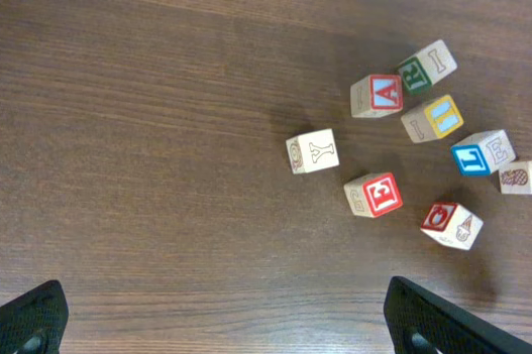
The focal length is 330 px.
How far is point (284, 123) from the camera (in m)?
0.29
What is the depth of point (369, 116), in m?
0.29
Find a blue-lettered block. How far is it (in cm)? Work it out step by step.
Pixel: (482, 152)
Edges: (475, 133), (492, 173)
Apparent size = sqrt((492 - 475)^2 + (173 - 133)^2) = 43 px
True size: about 4.1 cm
Distance = focal length * true size / apparent size = 330 * 4.1 / 43 = 31.5 cm
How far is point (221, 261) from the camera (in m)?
0.28
